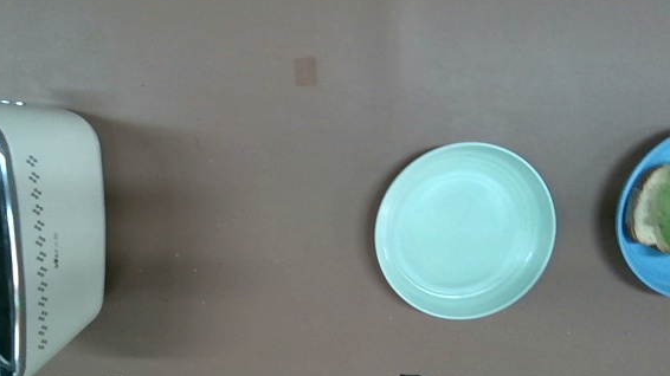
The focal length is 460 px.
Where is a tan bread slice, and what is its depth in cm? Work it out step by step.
Location: (642, 209)
Opposite edges: (648, 173), (648, 245)
Apparent size = 245 - 173 = 72 px
True size ≈ 8.0 cm
Depth = focal length × true size / apparent size = 460 × 8.0 / 72 = 51.1 cm
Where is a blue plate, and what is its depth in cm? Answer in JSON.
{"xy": [650, 265], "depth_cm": 51.7}
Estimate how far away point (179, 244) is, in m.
0.53
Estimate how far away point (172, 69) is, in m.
0.49
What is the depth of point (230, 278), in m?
0.53
